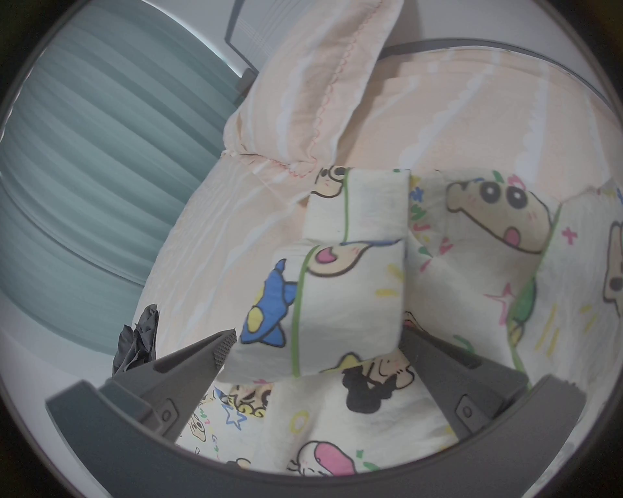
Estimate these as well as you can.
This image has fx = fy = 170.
Check: point (x=272, y=246) nearer than 7cm to camera? Reply YES or NO.
Answer: NO.
Depth-wise, point (x=267, y=175) or point (x=197, y=229): which comes first?
Answer: Point (x=267, y=175).
Pick the nearer of point (x=236, y=219) and point (x=221, y=148).
Answer: Point (x=236, y=219).
How far is point (x=197, y=229) located from point (x=196, y=251) (cm)?
Answer: 8.0cm.
Farther one, point (x=196, y=251) or point (x=240, y=232)?
Answer: Point (x=196, y=251).
How distant is point (x=272, y=246) from point (x=240, y=232) (cm)?
Answer: 6.6cm.
